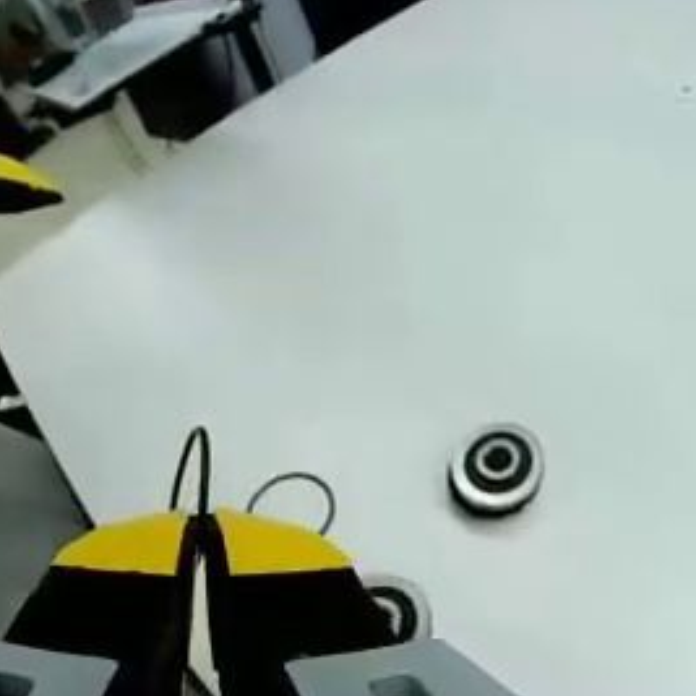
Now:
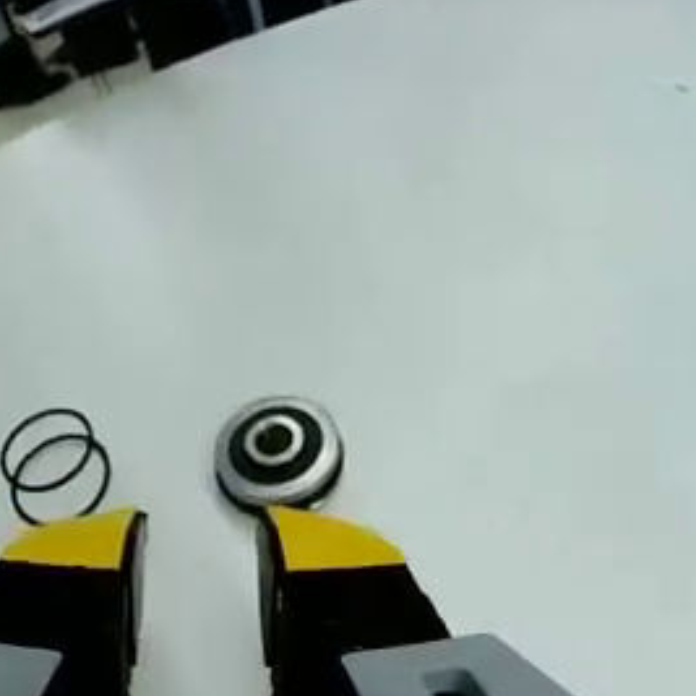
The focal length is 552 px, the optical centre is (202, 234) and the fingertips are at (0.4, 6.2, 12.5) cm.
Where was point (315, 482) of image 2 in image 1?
[526, 492]
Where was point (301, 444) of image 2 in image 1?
[518, 462]
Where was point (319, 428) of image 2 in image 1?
[529, 449]
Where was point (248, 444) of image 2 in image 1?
[479, 463]
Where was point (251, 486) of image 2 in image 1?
[484, 496]
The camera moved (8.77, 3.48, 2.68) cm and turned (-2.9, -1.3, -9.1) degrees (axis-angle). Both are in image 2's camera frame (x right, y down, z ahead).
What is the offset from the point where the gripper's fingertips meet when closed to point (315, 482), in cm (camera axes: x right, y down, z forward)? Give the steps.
Same point in image 1: (526, 492)
Lens distortion: too large to triangulate
Depth: about 15.4 cm
Right of the camera: about 3.5 cm
Down from the camera: about 7.6 cm
From the fingertips = (right, down, depth) - fingertips = (3.5, 7.6, 15.4) - (0.4, 6.2, 12.5) = (3.1, 1.4, 2.9) cm
If I closed now, would that point be between the fingertips? no
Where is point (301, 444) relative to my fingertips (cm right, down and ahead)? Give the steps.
Same point in image 1: (518, 462)
Lens distortion: too large to triangulate
Depth: about 16.3 cm
Right of the camera: about 3.1 cm
Down from the camera: about 6.6 cm
From the fingertips = (right, down, depth) - fingertips = (3.1, 6.6, 16.3) - (0.4, 6.2, 12.5) = (2.7, 0.4, 3.8) cm
If I closed now, would that point be between the fingertips? no
